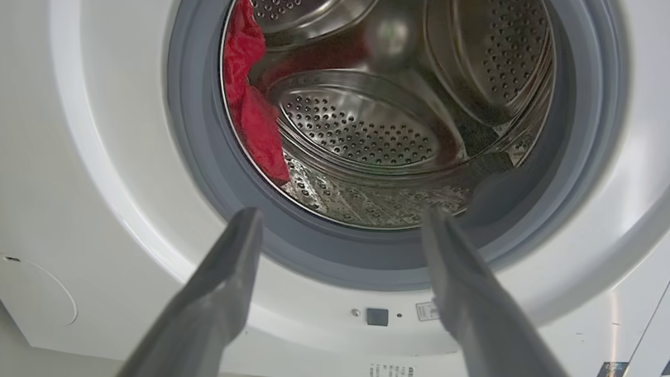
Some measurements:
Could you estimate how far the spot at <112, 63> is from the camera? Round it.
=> About 34 centimetres.
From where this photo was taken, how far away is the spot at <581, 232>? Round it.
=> About 34 centimetres.
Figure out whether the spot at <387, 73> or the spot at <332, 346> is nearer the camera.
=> The spot at <332, 346>.
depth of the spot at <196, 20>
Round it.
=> About 31 centimetres.
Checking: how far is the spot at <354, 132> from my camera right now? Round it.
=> About 76 centimetres.
